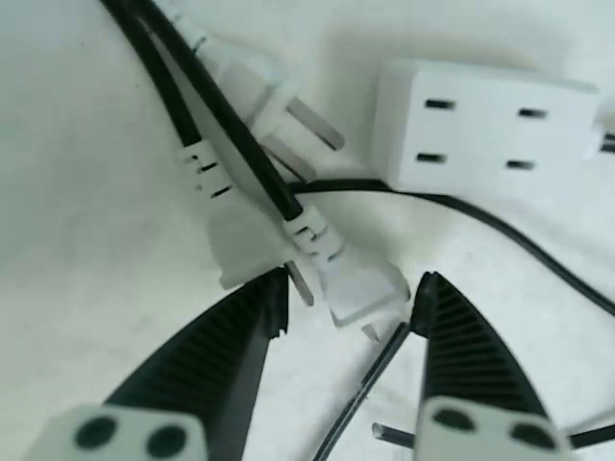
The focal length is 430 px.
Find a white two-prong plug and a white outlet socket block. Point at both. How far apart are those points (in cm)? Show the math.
White two-prong plug: pixel (255, 82), depth ≈ 11.1 cm
White outlet socket block: pixel (462, 130), depth ≈ 10.4 cm
Gap in the image plane ≈ 5.2 cm
Depth gap = 11.1 - 10.4 = 0.7 cm
Straight-line distance = √(gap in the image plane² + depth gap²) = √(5.2² + 0.7²) = 5.2 cm
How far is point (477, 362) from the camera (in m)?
0.09
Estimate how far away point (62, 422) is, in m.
0.07
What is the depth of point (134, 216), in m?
0.12
